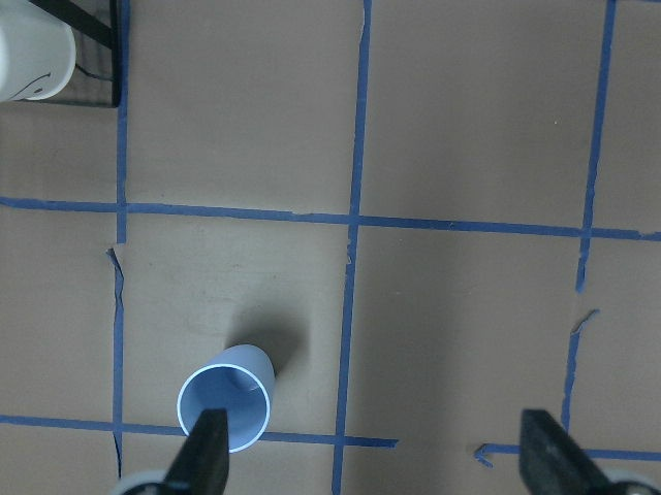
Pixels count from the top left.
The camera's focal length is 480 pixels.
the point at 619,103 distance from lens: 48 centimeters
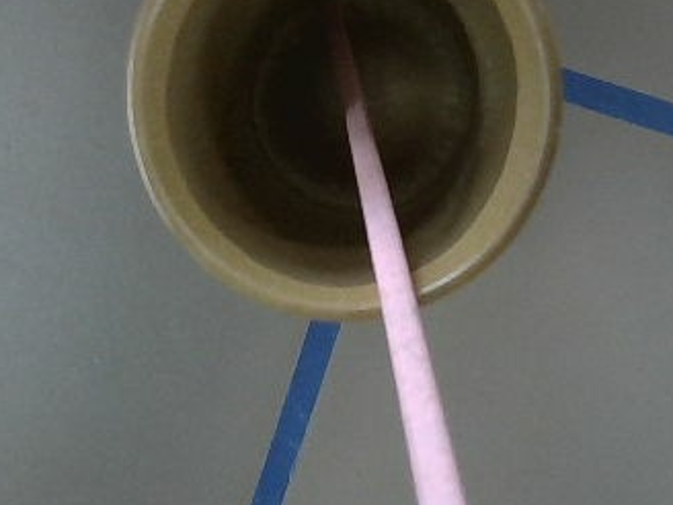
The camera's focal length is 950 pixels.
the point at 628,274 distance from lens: 30 centimeters
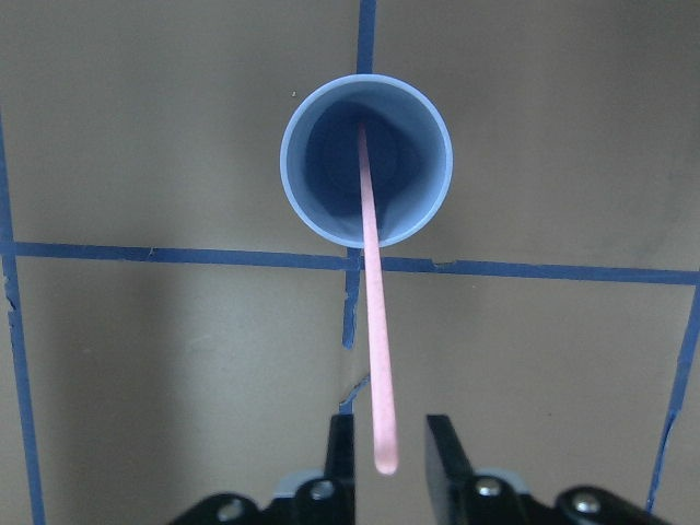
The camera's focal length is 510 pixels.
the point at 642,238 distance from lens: 35 centimeters
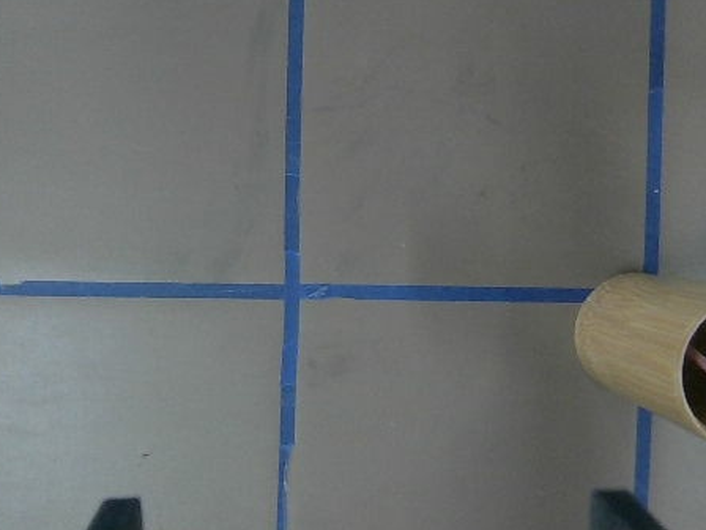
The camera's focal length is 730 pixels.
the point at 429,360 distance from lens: 49 centimeters
